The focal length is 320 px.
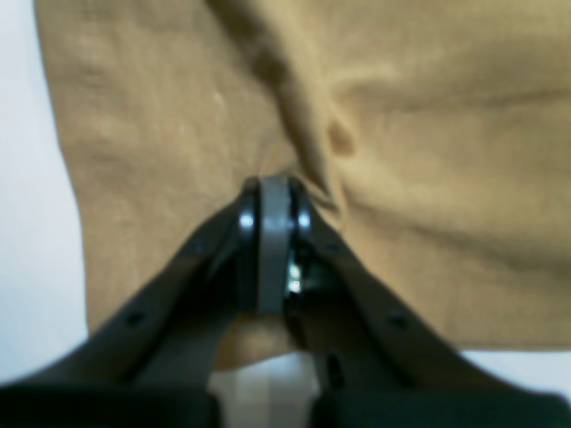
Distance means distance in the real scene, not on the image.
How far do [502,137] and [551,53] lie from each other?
3.3 cm

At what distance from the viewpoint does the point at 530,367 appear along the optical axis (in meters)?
0.14

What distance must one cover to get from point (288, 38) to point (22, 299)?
157 millimetres

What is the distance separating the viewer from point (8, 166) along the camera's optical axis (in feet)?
0.40

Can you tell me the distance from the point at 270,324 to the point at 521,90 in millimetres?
139

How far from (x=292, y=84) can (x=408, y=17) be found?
4.9 cm

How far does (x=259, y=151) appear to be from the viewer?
0.450 ft

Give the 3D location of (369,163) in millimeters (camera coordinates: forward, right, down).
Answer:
(135, 34, -21)

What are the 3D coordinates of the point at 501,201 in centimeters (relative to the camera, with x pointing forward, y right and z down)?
(13.6, 8.7, -0.5)

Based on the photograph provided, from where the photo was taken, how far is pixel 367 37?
129mm

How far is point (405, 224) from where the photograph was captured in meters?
0.14

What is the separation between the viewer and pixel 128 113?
0.419ft

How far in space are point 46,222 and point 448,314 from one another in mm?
176

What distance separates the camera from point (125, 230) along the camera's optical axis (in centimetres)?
13.6

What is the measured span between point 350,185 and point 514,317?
9.1 cm

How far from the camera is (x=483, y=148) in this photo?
0.14 m

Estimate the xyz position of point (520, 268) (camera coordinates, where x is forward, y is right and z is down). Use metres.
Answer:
(0.141, 0.098, 0.023)

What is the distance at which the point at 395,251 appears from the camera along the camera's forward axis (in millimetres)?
144
